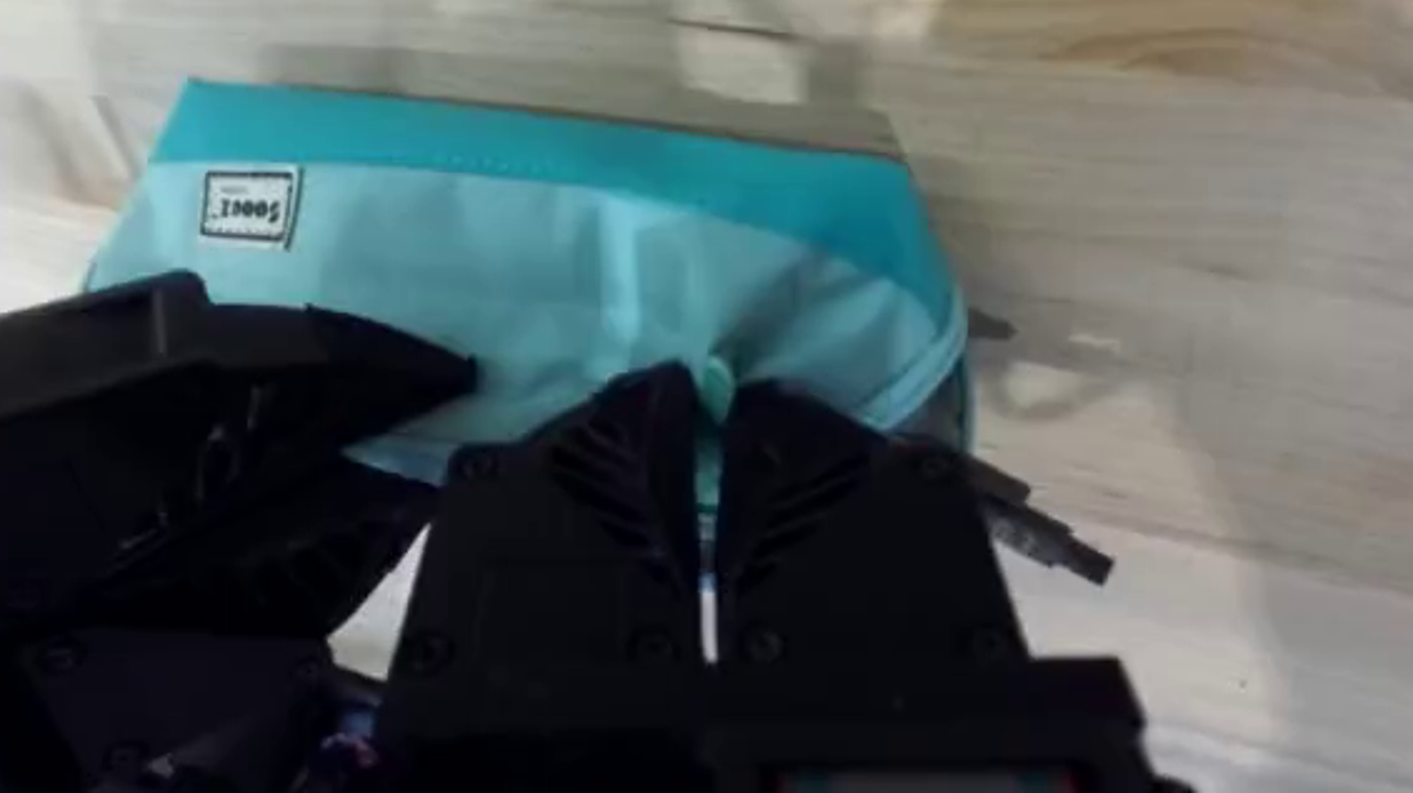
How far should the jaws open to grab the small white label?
About 1.6 cm.
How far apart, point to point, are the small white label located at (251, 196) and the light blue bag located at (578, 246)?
About 7.8 cm.
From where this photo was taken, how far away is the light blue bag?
About 21.2 cm.
